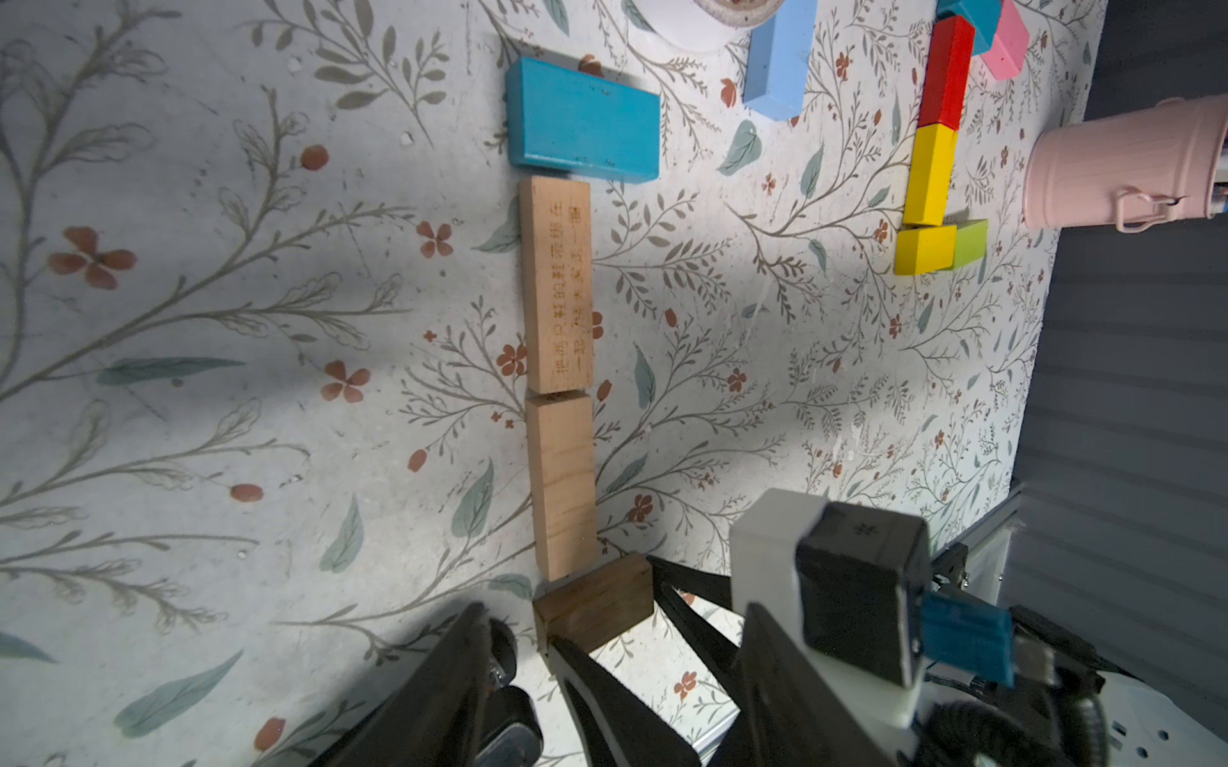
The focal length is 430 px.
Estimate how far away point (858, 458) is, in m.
0.343
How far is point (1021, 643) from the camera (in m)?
0.102
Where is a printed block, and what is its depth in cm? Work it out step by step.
Pixel: (556, 286)
Edge pixels: (522, 286), (592, 284)
Size in pixels = sqrt((592 - 522)^2 + (286 - 284)^2) = 70 px
Real size ≈ 2.7 cm
Depth = focal length * real size / size in pixels = 430 * 2.7 / 70 = 16.6 cm
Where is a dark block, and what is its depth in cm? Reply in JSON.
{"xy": [591, 608], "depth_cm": 19.6}
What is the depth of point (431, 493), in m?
0.164
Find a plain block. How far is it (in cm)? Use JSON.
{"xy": [563, 487], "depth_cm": 18.0}
